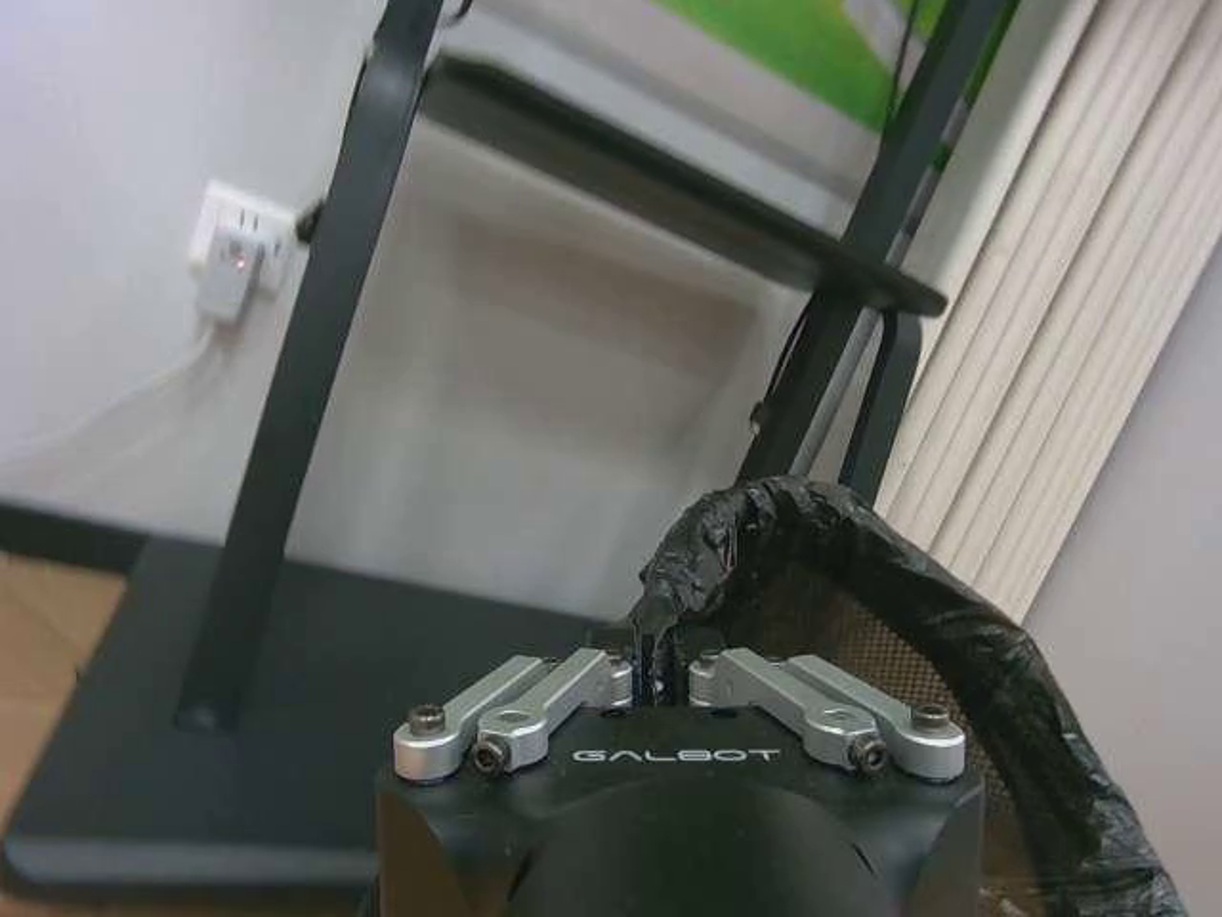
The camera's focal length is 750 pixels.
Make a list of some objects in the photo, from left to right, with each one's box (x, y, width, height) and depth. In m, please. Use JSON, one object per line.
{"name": "black metal stand", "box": [4, 0, 995, 896], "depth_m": 0.551}
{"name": "white plug adapter", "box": [197, 225, 68, 100], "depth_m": 0.729}
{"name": "white vertical blind", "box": [880, 0, 342, 619], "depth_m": 0.879}

